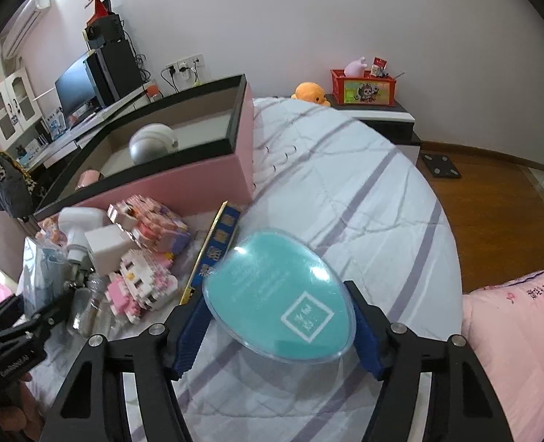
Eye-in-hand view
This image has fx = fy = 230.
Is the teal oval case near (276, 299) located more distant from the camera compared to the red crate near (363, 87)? Nope
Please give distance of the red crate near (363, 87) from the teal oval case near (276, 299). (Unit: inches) 47.7
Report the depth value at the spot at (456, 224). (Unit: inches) 35.6
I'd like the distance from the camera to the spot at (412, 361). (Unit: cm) 5.3
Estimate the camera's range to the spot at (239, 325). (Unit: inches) 3.4
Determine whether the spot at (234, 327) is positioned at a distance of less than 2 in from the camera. Nope
